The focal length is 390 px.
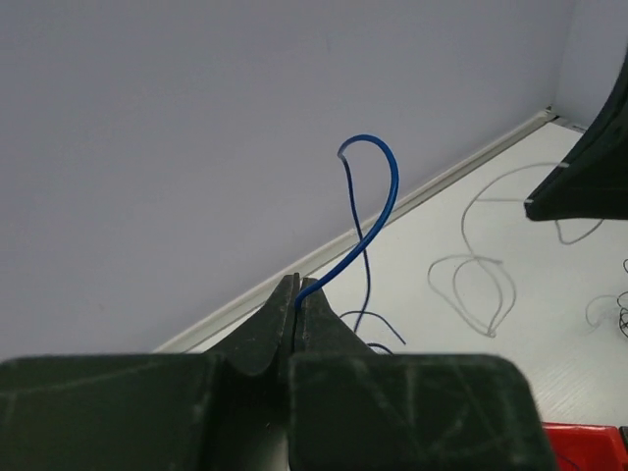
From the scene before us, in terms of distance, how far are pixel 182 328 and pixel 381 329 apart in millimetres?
330

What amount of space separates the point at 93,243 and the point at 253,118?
0.258 metres

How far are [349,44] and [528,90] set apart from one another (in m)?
0.476

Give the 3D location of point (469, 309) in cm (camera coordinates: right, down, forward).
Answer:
(22.3, 10.0, 55.7)

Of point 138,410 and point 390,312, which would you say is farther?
point 390,312

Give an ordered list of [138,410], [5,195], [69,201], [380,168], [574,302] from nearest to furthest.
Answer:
[138,410]
[5,195]
[69,201]
[574,302]
[380,168]

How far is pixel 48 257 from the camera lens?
46.0 centimetres

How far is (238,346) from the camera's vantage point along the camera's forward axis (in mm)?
80

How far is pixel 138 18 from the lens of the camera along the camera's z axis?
0.375 metres

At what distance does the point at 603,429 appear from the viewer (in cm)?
35.6

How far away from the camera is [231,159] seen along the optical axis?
20.31 inches

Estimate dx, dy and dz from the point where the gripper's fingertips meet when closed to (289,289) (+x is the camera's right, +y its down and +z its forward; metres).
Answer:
(-0.003, 0.000, -0.026)

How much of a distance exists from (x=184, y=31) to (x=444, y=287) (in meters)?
0.485

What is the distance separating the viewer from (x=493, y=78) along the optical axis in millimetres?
702

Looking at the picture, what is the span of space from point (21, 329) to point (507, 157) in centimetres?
86.0

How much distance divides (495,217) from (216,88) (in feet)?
1.636

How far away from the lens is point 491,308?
1.808 feet

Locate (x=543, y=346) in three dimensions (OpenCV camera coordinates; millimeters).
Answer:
(296, 139, 498)

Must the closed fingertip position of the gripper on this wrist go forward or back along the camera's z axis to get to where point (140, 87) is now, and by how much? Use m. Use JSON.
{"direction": "forward", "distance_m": 0.261}

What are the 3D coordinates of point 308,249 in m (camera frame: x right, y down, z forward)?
(-0.015, 0.016, 0.699)

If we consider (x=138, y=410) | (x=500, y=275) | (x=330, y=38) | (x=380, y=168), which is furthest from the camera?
(x=380, y=168)

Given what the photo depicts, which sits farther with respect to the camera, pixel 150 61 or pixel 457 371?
pixel 150 61

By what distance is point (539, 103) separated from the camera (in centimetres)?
82.6

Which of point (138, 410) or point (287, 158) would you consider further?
point (287, 158)

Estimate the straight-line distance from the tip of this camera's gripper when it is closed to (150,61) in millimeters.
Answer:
367

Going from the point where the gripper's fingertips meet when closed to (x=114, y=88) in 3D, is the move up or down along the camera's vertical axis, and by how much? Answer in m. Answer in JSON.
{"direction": "up", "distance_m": 0.176}

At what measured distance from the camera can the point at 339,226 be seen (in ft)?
2.325
